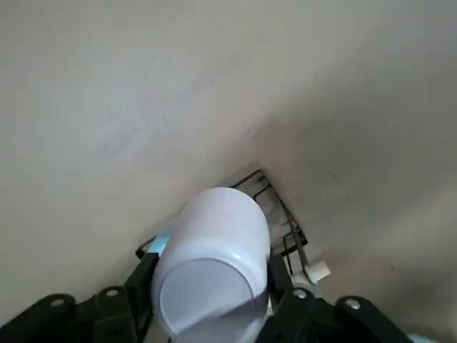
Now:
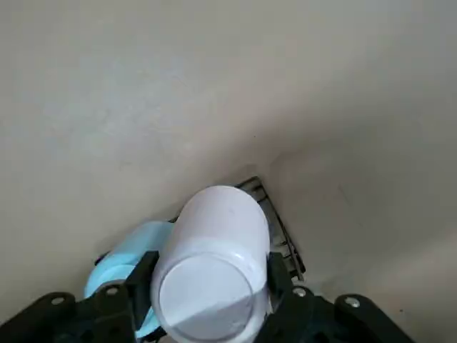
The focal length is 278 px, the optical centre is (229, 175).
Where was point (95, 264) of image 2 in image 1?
[136, 254]
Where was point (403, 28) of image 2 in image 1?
[369, 35]
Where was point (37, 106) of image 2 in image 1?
[77, 129]
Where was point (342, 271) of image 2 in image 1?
[339, 241]
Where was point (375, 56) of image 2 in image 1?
[349, 61]
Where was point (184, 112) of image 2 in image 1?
[196, 122]
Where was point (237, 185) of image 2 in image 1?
[244, 178]
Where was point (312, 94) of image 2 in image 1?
[299, 97]
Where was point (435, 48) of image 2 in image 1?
[398, 49]
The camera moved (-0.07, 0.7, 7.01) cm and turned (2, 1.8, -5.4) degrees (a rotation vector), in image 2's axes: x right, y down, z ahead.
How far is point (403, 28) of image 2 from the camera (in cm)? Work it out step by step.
In image 1: (369, 35)
Lens distortion: small
Without the rotation = (369, 35) rotated by (-2, -1.8, 5.4) degrees = (368, 62)
Shift in x = 368 − 403 = -35 px
Pixels from centre = 368 − 229 = 139 px
Depth = (focal length × move right − pixels from centre × move ahead) ÷ shift = (278 × (-0.07) − 139 × 7.01) ÷ (-35) = (-19.46 − 974.39) ÷ (-35) = -993.85 ÷ (-35) = 28.4 cm
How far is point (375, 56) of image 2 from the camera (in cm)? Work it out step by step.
In image 1: (349, 61)
Lens distortion: small
Without the rotation = (349, 61) rotated by (-2, -1.8, 5.4) degrees = (347, 85)
Shift in y = 85 − 56 = 29 px
Pixels from centre = 85 − 175 = -90 px
Depth = (focal length × move down − pixels from centre × move ahead) ÷ shift = (278 × 0.7 − (-90) × 7.01) ÷ 29 = (194.6 − (-630.9)) ÷ 29 = 825.5 ÷ 29 = 28.5 cm
